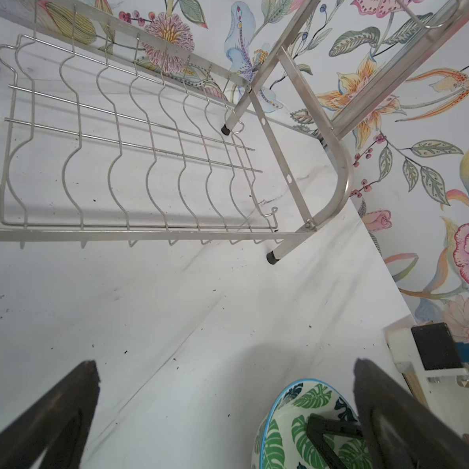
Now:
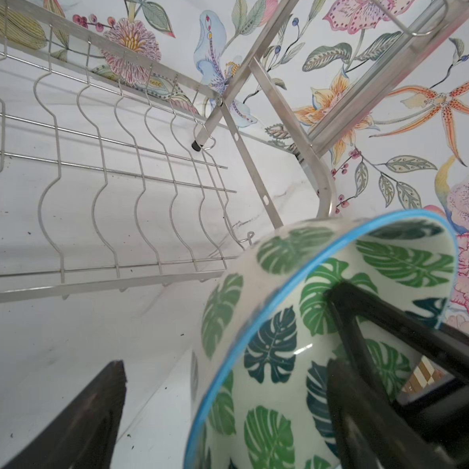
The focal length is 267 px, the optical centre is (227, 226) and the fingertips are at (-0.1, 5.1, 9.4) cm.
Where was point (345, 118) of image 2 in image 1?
[367, 102]
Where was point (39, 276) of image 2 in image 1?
[113, 228]
